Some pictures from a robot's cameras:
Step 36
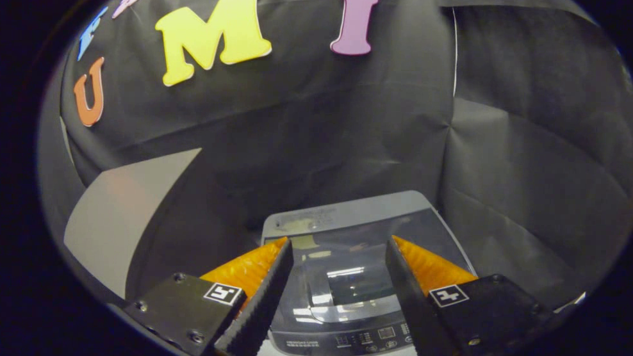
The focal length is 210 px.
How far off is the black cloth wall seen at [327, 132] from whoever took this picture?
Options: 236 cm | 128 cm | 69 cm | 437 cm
69 cm
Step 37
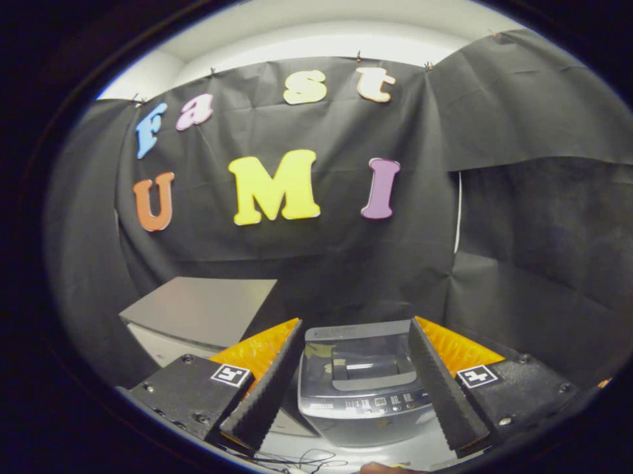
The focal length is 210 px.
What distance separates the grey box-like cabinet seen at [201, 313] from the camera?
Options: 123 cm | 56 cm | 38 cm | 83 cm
38 cm
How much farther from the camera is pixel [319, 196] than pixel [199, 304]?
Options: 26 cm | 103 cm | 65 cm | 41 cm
41 cm
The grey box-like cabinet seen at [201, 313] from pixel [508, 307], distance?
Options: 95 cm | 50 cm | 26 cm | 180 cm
95 cm
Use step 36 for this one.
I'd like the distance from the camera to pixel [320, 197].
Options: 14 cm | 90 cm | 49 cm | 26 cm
90 cm
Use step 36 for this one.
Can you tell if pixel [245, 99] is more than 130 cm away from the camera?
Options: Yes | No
No
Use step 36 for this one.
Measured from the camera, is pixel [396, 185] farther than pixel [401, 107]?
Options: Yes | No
Yes
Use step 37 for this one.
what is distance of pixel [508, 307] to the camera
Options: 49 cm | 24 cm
49 cm
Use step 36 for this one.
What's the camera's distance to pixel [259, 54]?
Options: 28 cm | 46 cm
46 cm
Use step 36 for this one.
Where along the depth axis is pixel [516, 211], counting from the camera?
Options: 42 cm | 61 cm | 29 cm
42 cm
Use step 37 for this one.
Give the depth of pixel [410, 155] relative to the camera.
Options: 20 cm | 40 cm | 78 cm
78 cm
